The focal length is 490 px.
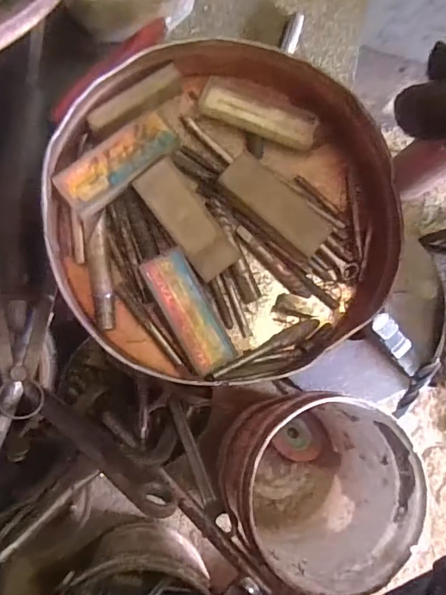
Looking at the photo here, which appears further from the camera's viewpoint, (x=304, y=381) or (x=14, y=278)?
(x=304, y=381)

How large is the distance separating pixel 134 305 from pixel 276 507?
0.48 m

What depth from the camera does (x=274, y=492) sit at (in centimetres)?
65.1

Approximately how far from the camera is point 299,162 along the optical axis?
0.33 m

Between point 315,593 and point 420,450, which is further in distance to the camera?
point 420,450

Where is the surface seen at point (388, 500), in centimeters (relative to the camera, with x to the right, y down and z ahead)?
(19.1, 23.5, 56.7)

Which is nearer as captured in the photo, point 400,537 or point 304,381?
point 400,537

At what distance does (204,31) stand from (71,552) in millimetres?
589

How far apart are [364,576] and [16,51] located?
566mm

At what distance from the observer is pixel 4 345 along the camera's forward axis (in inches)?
11.97

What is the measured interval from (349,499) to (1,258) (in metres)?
0.52

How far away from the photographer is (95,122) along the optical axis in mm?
289

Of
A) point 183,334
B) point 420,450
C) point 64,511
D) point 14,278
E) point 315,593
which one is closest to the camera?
point 183,334

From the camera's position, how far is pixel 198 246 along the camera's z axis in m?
0.29

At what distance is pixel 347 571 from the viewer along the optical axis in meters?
0.53

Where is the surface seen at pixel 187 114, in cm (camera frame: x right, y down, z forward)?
(-2.3, -11.8, 31.6)

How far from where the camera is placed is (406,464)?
54.3cm

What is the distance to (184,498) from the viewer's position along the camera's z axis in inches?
21.12

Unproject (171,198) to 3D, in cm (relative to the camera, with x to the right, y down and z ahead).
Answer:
(-3.1, -5.8, 28.7)

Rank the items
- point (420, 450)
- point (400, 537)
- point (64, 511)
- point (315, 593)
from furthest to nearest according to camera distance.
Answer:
1. point (420, 450)
2. point (64, 511)
3. point (400, 537)
4. point (315, 593)

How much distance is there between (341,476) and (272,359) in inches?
16.71

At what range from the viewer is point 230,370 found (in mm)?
293

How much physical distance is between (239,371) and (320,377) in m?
0.35
